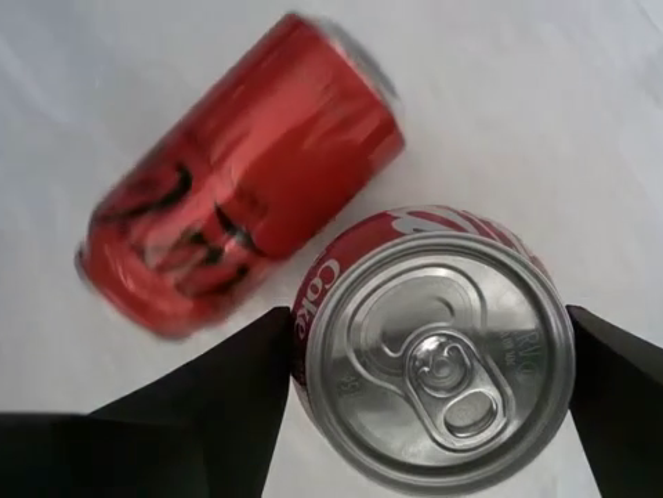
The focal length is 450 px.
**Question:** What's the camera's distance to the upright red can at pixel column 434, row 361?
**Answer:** 8.8 cm

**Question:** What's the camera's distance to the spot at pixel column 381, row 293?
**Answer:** 8.8 cm

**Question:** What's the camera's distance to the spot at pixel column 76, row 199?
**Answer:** 21.2 cm

